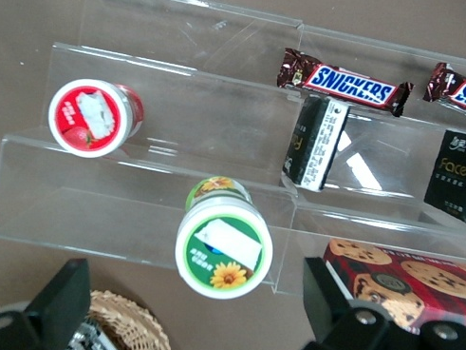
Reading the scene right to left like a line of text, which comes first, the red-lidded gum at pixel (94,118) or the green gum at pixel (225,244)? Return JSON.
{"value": "the green gum"}
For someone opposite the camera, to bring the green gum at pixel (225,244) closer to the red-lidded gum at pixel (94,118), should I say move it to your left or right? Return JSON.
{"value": "right"}
